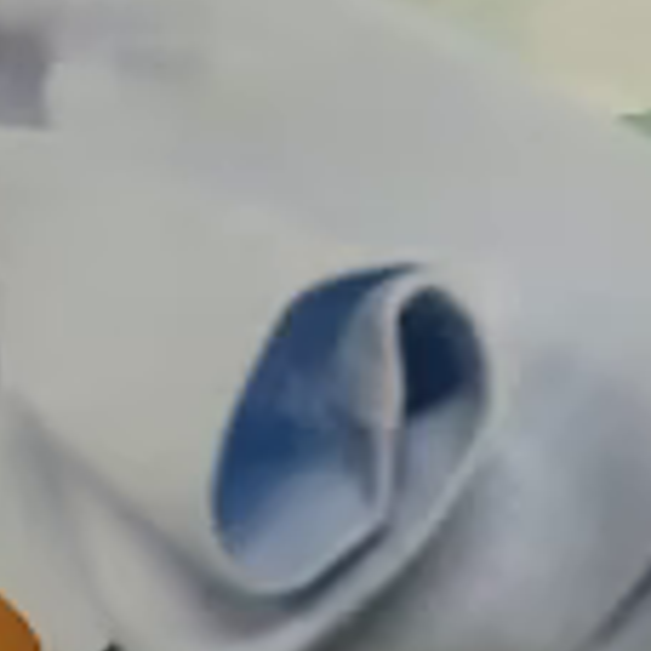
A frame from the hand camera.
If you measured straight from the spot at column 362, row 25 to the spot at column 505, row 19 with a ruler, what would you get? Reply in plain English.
The distance is about 3.6 cm.

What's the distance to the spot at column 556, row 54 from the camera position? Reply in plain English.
Roughly 34.4 cm from the viewpoint.

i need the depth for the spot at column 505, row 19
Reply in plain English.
Looks like 34.7 cm.

